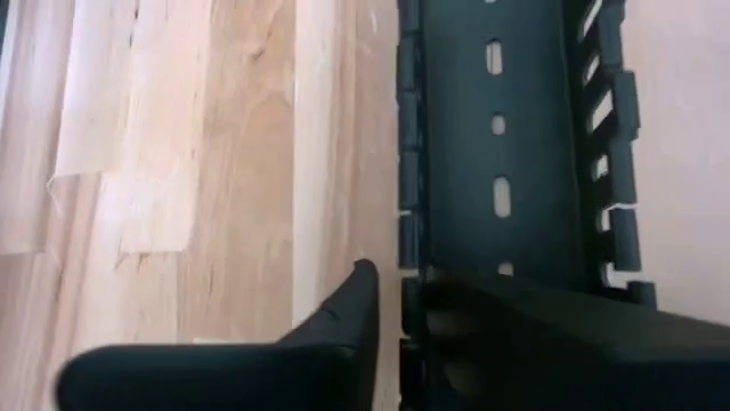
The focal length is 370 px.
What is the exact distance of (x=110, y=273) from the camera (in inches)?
6.41

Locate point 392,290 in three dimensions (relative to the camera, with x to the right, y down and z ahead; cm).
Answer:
(0.9, 2.9, 12.8)

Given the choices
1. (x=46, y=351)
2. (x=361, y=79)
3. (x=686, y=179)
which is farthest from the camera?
(x=46, y=351)

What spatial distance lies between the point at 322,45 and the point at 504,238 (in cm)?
10.5

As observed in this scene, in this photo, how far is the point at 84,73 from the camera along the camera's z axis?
0.617ft

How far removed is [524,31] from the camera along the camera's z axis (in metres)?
0.13

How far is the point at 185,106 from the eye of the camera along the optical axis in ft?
0.55

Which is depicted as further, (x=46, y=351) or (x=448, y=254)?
(x=46, y=351)

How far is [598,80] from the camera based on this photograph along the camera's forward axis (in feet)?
0.35

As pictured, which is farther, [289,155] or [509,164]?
[289,155]

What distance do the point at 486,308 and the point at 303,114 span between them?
0.11 metres

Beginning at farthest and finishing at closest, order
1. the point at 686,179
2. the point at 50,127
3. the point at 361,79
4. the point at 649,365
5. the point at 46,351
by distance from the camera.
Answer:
the point at 50,127 > the point at 46,351 > the point at 361,79 > the point at 686,179 > the point at 649,365

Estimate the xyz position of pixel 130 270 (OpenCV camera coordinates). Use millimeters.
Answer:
(-103, 27, 160)

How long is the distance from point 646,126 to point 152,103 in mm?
199

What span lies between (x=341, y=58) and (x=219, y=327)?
0.385ft

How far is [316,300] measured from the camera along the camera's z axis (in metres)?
0.14

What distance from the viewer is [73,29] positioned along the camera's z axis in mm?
196

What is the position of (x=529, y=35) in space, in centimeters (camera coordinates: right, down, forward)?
(5.6, -5.9, 12.6)

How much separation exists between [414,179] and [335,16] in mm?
90

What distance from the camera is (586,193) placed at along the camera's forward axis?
0.11 meters

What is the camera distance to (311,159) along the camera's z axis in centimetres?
14.5

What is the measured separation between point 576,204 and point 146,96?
7.39 inches

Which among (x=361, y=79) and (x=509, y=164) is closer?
(x=509, y=164)
